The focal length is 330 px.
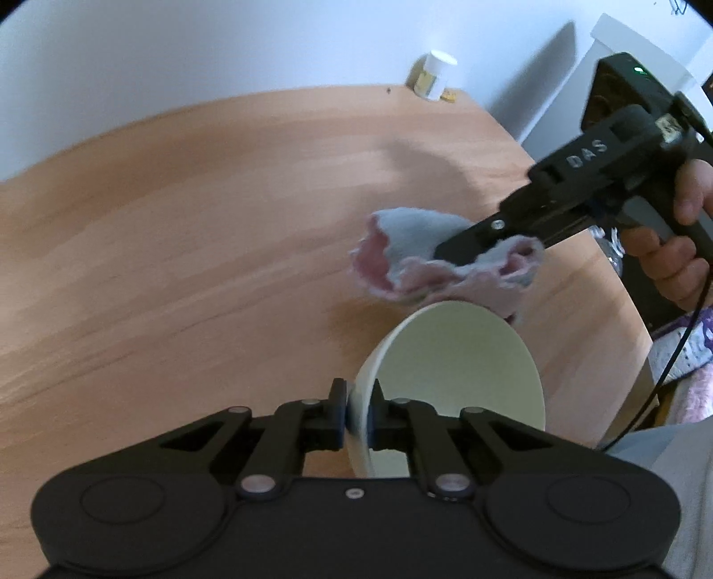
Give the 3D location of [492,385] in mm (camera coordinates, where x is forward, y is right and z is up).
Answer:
(161, 73, -44)

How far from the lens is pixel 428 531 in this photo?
0.046 meters

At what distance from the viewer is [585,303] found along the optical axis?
12.25 inches

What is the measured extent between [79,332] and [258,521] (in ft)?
0.687

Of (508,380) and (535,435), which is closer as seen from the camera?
(535,435)

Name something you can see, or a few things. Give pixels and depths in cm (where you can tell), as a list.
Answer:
- pale cream bowl (455,356): 16.0 cm
- small white-lidded jar (435,74): 35.6 cm
- wooden table (178,267): 20.8 cm
- white radiator (561,100): 43.4 cm
- cloth (415,254)

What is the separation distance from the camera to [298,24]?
0.249 meters

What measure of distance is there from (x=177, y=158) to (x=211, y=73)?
0.107 metres

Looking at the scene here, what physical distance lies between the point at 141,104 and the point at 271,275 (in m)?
0.241

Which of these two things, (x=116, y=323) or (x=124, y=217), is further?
(x=124, y=217)

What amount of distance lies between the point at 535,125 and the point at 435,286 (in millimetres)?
582

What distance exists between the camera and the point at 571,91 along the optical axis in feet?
1.318

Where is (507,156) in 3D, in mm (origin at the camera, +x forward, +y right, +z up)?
(390, 210, 203)

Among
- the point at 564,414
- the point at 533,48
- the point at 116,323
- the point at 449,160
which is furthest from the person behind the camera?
the point at 533,48

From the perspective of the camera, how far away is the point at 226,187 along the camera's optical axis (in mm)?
246

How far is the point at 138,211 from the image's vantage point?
0.709ft

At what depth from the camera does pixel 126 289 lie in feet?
0.625

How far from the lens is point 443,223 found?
0.181 m
